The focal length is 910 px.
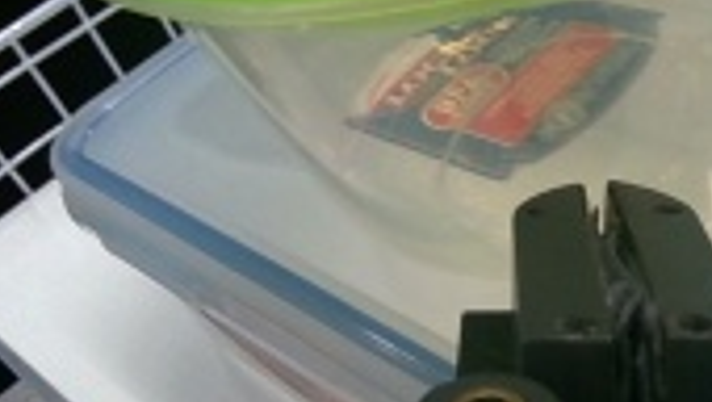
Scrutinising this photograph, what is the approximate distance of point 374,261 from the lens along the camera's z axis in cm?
16.0

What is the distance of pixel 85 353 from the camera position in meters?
0.27

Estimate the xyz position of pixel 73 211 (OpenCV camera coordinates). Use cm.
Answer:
(-5.8, 0.2, 20.7)

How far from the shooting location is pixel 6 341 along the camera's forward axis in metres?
0.28

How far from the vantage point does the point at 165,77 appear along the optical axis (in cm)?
22.2

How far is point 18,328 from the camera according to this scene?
0.28 metres

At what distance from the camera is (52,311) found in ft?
0.94

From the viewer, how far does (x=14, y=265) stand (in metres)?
0.31

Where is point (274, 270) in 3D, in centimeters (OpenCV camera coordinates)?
(-1.3, 1.2, 16.3)

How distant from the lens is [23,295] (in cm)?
29.7

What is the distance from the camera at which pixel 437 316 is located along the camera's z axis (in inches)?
5.46
